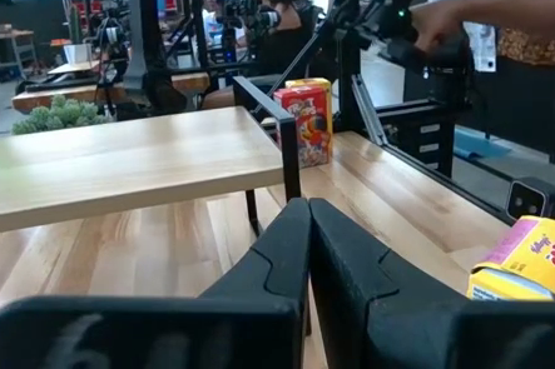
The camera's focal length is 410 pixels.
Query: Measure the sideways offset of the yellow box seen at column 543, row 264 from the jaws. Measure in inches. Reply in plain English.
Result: The left-right offset of the yellow box seen at column 543, row 264 with respect to the end effector is 4.6 in right.
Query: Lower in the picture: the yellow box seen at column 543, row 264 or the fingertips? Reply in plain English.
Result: In the picture, the yellow box seen at column 543, row 264 appears lower than the fingertips.
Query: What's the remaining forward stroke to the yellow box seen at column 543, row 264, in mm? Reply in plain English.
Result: To be level with the yellow box seen at column 543, row 264, the gripper must still advance 62 mm.
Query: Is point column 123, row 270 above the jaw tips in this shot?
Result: No.
